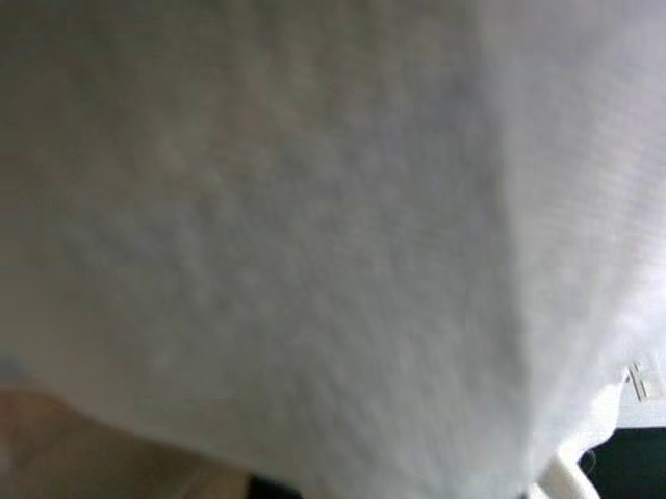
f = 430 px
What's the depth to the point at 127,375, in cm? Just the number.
9.9
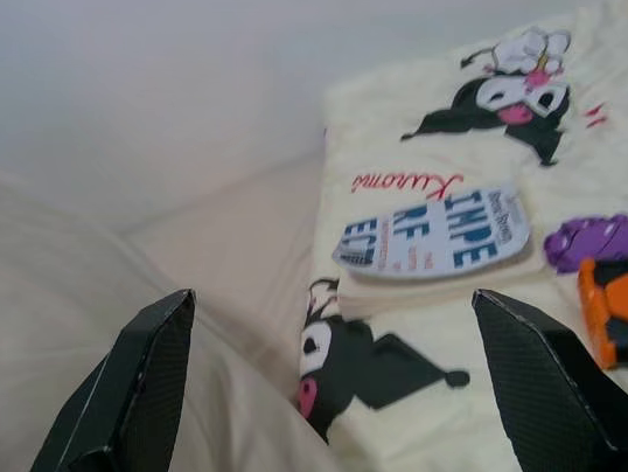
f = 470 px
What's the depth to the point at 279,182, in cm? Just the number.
82.5
